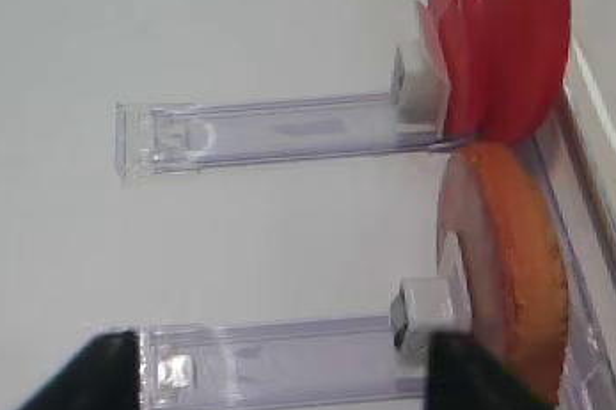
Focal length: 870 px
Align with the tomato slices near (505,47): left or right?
The answer is right.
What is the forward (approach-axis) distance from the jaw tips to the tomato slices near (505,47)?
0.237 meters.
